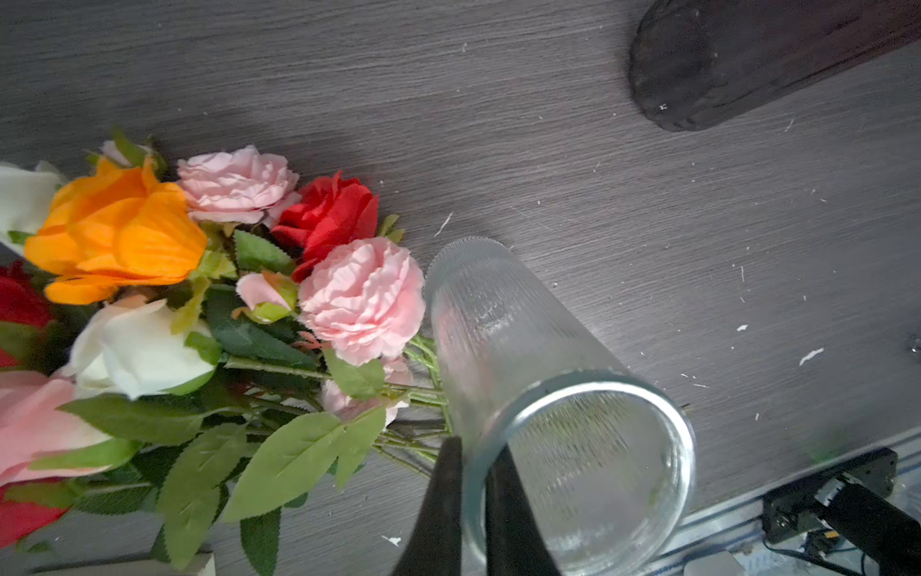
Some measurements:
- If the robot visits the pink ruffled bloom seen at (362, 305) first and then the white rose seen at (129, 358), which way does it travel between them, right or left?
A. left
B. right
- A
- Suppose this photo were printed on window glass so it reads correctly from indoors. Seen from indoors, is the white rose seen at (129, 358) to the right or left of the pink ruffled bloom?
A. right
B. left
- B
